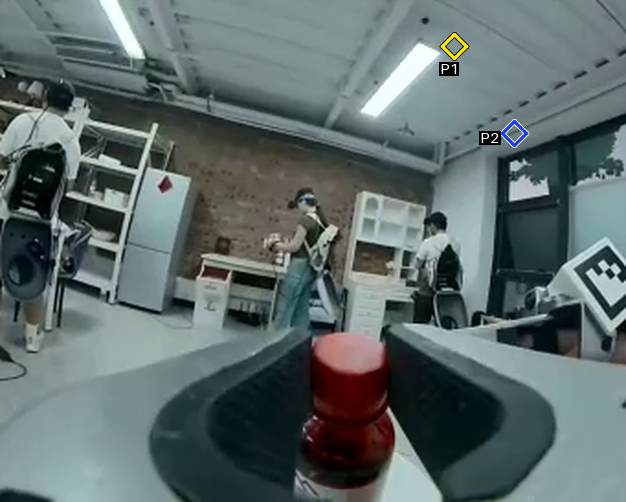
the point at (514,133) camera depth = 2.48 meters
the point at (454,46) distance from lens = 1.78 meters
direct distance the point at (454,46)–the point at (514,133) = 1.39 meters
